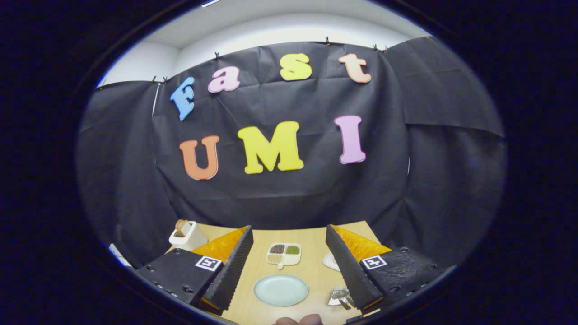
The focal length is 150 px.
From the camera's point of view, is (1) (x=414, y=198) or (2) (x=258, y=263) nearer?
(2) (x=258, y=263)

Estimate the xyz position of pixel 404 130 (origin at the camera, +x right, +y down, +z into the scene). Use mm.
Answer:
(736, -265, 724)

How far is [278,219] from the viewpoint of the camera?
0.848 metres

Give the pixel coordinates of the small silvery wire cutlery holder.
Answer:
(338, 296)

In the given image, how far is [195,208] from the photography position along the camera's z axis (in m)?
0.848

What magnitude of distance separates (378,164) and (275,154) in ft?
2.079

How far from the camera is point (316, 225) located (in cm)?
86.4

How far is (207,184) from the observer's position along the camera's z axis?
2.698 feet

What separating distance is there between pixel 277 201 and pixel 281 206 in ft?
0.139

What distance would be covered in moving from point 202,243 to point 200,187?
447mm

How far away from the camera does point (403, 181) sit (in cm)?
77.7

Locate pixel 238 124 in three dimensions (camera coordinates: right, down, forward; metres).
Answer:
(-0.320, -0.275, 0.782)

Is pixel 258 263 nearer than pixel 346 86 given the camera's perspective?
Yes

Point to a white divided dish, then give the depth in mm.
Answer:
(283, 254), 528 mm

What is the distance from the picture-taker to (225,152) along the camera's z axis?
2.647 ft

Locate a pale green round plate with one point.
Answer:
[280,290]

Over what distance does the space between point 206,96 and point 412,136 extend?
140.4cm

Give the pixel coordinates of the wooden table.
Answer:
(316, 280)

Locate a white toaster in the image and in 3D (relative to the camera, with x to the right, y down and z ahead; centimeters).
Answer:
(187, 235), at (-48.2, 36.6, 44.6)

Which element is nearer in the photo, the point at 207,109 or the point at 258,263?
the point at 258,263

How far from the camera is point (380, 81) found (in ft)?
2.234

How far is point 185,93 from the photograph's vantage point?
0.729 m
